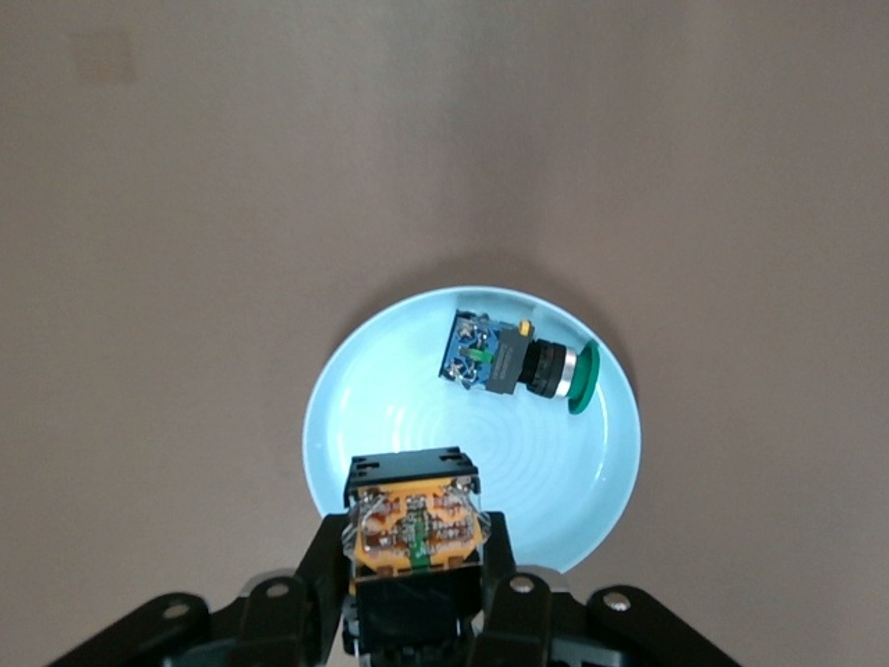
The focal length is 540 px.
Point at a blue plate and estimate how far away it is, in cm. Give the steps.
Location: (557, 468)
Endpoints: (319, 377), (639, 457)
Size in the image = √((639 − 319)² + (457 − 377)²) = 330 px
True size ≈ 17.9 cm
Depth = focal length × true size / size in the image = 540 × 17.9 / 330 = 29.3 cm
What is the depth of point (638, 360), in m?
0.30
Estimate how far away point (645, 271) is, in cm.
28.8
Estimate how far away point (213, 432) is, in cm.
31.2
